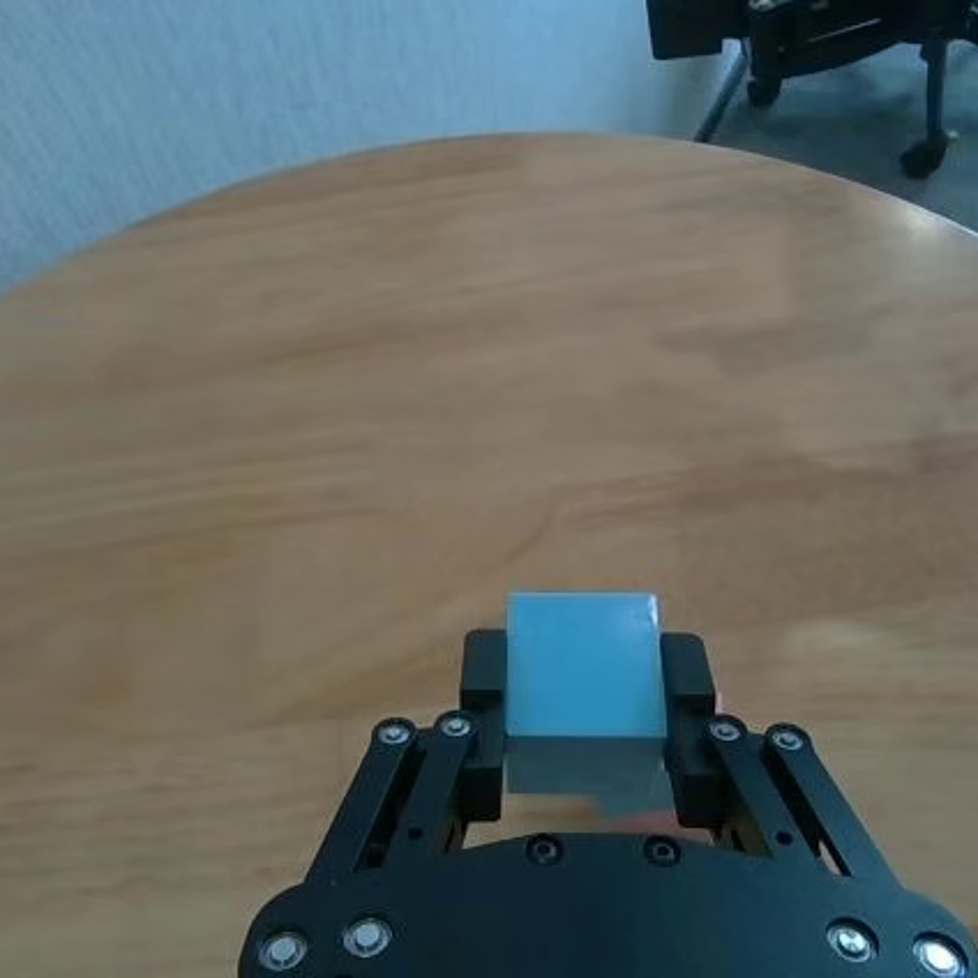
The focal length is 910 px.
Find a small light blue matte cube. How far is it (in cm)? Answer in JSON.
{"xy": [587, 695], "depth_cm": 16.6}
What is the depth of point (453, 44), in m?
0.798
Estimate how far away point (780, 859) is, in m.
0.117
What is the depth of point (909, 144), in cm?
164.6
